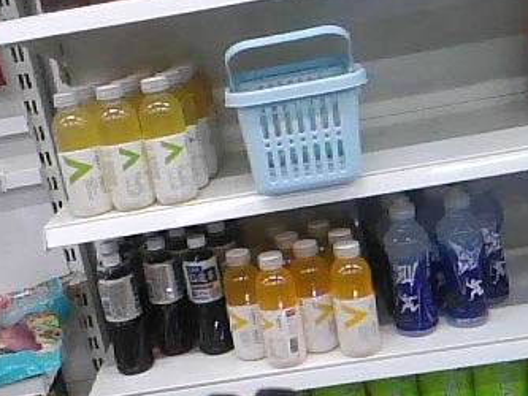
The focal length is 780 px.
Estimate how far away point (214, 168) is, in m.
1.284
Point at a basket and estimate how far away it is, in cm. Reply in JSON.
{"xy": [298, 108], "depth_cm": 105.8}
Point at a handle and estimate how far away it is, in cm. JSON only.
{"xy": [302, 35], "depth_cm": 104.4}
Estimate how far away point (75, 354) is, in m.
1.588
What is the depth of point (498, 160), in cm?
111.5
